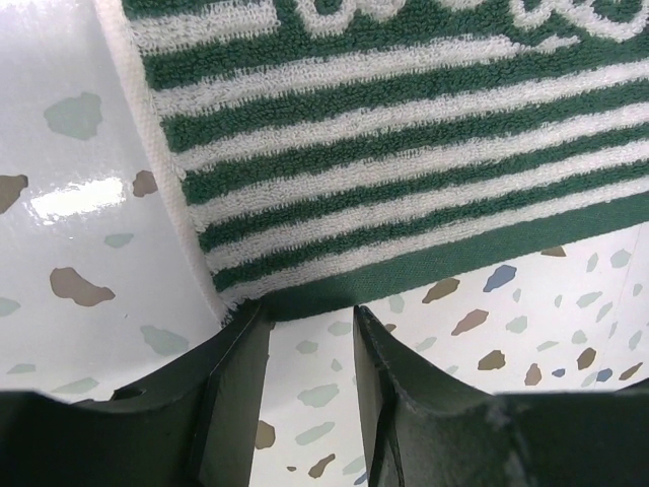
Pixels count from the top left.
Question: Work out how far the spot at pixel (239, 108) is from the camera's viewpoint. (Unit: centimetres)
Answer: The depth is 11.6 centimetres.

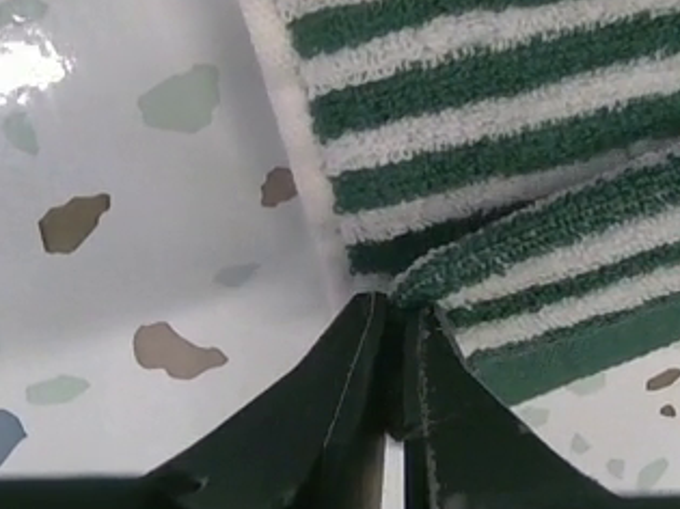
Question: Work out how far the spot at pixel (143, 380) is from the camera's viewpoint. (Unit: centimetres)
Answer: The depth is 18.2 centimetres.

